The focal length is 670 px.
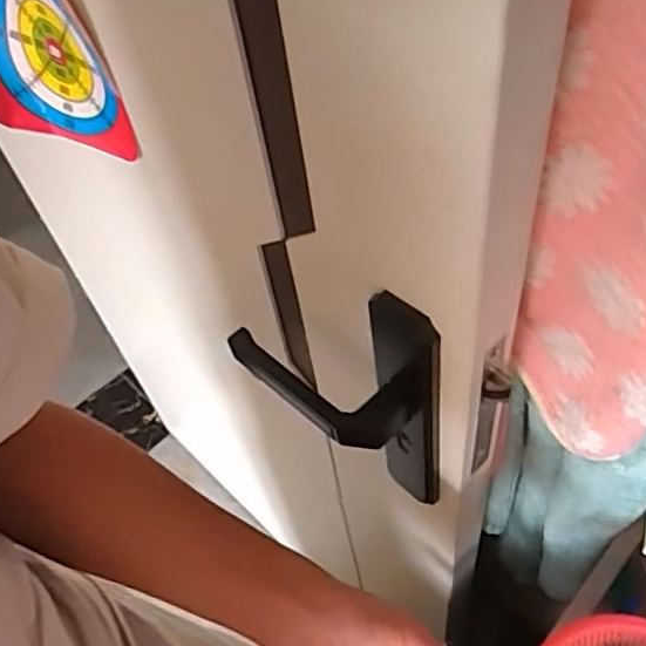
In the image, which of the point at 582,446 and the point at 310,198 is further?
the point at 582,446

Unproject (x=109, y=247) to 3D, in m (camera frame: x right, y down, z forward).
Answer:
(-0.227, -0.082, 0.744)

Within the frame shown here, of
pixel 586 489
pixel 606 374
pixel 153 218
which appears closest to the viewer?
pixel 606 374

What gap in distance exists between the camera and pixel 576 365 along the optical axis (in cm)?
45.3

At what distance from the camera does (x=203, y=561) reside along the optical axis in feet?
1.334

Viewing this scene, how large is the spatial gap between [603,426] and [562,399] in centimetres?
4.1

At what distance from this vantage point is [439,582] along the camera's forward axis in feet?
2.153

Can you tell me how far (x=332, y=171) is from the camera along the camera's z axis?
358mm

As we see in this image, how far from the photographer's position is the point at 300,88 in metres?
0.326

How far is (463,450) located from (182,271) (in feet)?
1.101

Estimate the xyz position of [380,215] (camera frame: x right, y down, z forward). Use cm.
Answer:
(3.1, -5.7, 35.3)

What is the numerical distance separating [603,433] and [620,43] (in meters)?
0.258

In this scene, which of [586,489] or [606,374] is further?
[586,489]

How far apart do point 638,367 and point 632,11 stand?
0.207m

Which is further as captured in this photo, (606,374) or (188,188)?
(188,188)

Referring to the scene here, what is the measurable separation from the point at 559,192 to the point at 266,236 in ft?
0.657

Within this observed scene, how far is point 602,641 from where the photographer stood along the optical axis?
503 mm

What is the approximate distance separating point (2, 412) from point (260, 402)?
48.5 centimetres

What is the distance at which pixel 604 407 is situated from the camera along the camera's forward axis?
1.403ft

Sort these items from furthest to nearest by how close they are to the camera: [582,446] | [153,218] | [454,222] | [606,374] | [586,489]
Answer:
[153,218] > [586,489] > [582,446] > [606,374] > [454,222]

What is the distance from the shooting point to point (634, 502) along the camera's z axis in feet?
1.835

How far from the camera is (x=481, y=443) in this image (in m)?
0.480

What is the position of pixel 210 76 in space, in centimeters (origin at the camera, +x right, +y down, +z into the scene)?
(-6.6, -14.5, 39.5)
